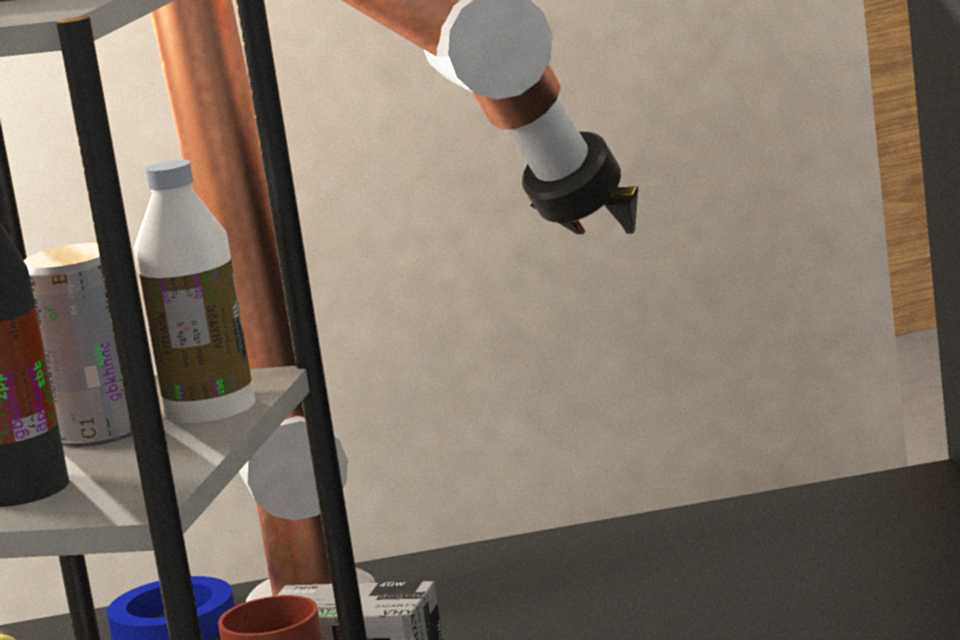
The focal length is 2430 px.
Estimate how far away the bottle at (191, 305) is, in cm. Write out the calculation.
True span ≈ 17.3 cm
Opposite edges: (166, 161), (212, 420)
Span in pixels = √((212 − 166)² + (420 − 161)²) = 263 px
Depth = focal length × true span / span in pixels = 2430 × 17.3 / 263 = 159.8 cm
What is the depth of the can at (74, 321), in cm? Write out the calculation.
True span ≈ 13.1 cm
Opposite edges: (59, 247), (99, 444)
Span in pixels = √((99 − 59)² + (444 − 247)²) = 201 px
Depth = focal length × true span / span in pixels = 2430 × 13.1 / 201 = 158.4 cm
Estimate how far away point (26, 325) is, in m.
1.470
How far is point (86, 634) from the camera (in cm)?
178.9
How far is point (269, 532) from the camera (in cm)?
202.3
